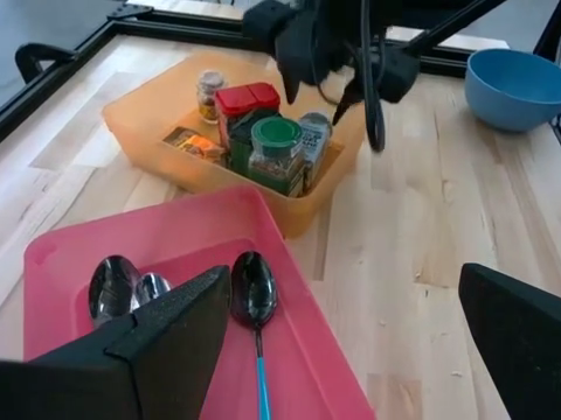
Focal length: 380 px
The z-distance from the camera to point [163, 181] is 446mm.
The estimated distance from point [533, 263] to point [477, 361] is 140mm.
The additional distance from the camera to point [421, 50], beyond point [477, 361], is 315mm.
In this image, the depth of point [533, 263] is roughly 375mm.
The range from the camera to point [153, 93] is 465mm.
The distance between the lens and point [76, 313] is 336mm.
